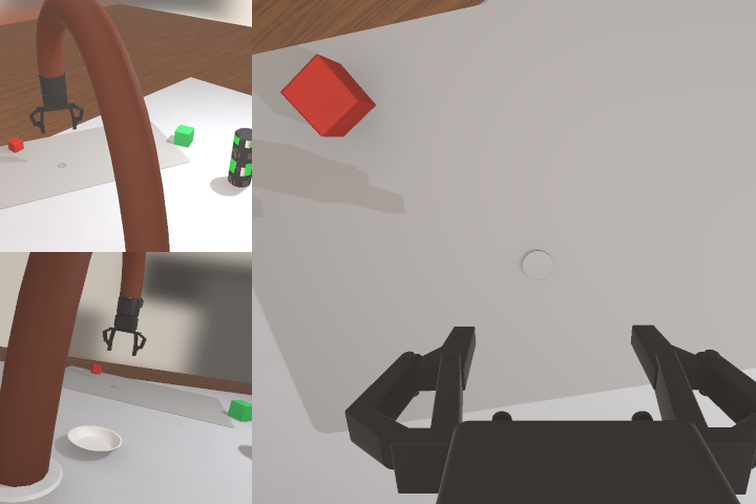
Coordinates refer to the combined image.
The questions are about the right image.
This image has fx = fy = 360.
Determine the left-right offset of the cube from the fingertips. Left 4.6 in
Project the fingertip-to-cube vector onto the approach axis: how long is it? 2.8 in
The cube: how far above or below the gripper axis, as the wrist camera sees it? Up 3.9 in
